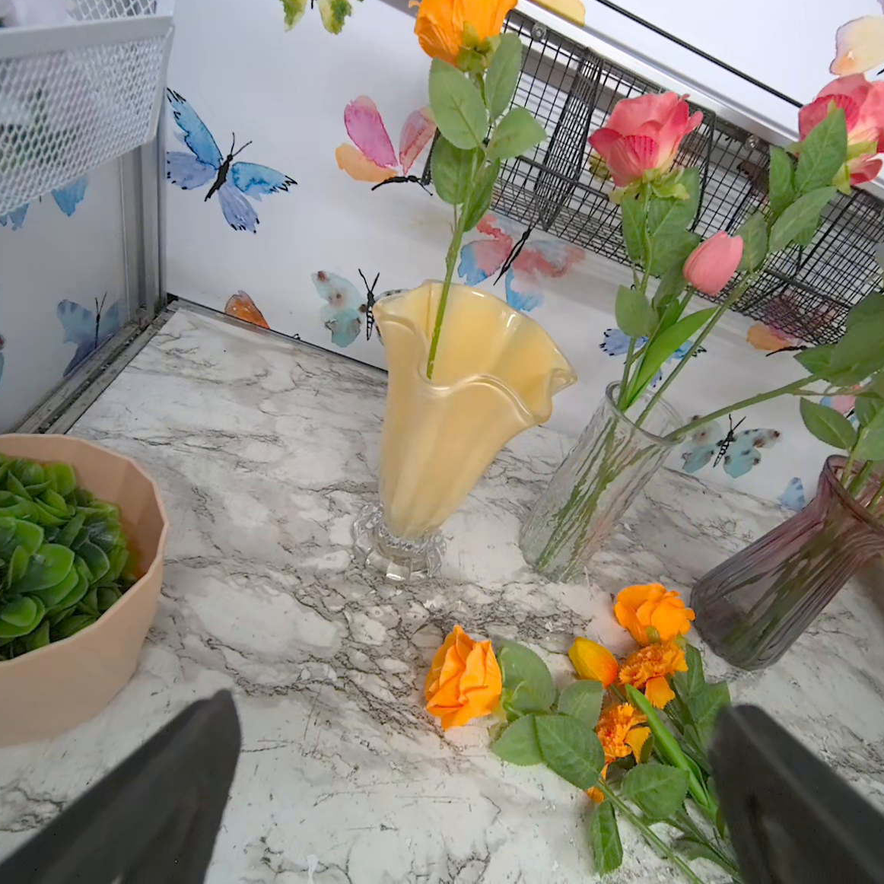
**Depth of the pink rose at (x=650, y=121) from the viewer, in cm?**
38.1 cm.

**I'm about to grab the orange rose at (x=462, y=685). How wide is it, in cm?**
5.7 cm.

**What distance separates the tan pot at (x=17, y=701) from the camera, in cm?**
24.8 cm.

